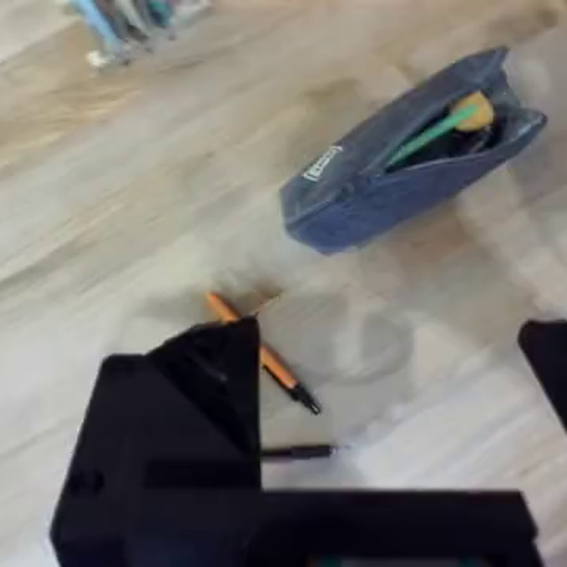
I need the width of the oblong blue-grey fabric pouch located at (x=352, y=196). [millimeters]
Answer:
Approximately 92 millimeters.
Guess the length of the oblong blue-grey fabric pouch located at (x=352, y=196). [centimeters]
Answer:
Probably 24.0 centimeters.
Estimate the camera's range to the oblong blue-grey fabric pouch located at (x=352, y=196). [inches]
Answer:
Roughly 17.5 inches from the viewpoint.
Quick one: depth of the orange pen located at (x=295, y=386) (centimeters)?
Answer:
51.0 centimeters.
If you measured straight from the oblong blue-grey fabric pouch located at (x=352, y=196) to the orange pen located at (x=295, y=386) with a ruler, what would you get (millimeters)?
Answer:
Roughly 176 millimeters.
